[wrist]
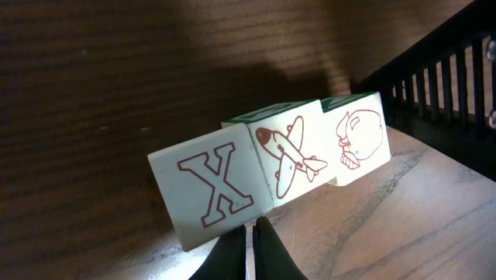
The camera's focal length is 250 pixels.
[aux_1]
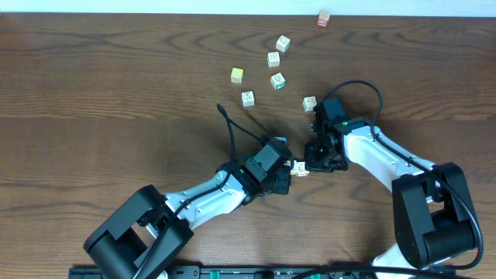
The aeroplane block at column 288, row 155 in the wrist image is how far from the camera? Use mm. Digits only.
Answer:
85
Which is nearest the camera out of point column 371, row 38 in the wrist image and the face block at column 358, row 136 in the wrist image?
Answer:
face block at column 358, row 136 in the wrist image
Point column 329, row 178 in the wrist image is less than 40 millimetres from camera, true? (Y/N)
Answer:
N
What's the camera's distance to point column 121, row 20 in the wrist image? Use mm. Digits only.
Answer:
88
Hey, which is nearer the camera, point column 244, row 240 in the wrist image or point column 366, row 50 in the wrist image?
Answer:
point column 244, row 240 in the wrist image
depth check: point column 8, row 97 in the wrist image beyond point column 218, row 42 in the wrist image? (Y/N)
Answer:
N
